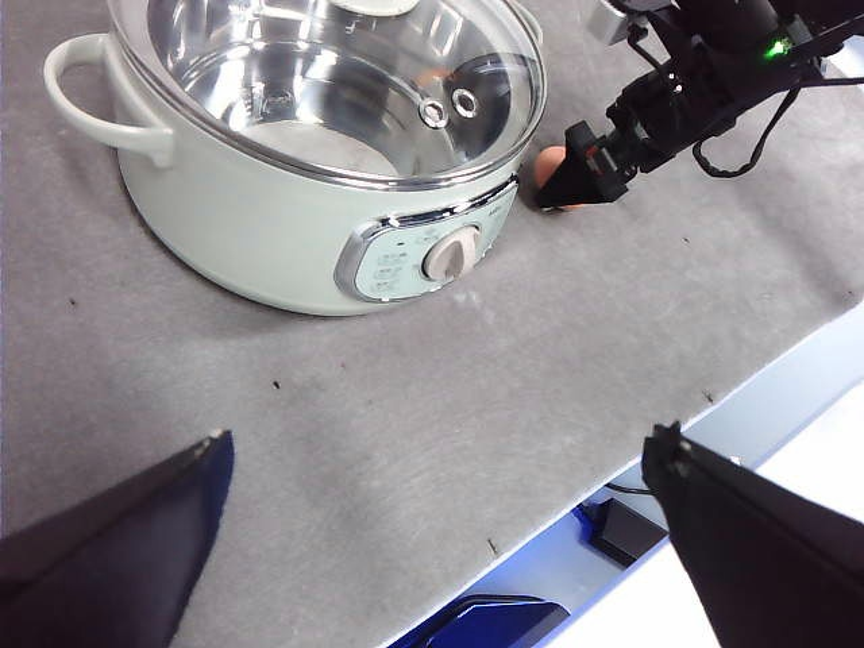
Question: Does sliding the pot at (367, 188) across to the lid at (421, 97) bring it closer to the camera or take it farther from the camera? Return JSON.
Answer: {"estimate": "farther"}

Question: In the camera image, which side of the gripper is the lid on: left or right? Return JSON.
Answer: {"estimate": "left"}

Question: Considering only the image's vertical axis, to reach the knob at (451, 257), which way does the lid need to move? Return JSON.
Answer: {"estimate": "down"}

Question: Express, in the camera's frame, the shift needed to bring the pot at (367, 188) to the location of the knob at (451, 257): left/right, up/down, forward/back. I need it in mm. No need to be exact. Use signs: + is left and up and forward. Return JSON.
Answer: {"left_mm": -40, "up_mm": -26, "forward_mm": 59}

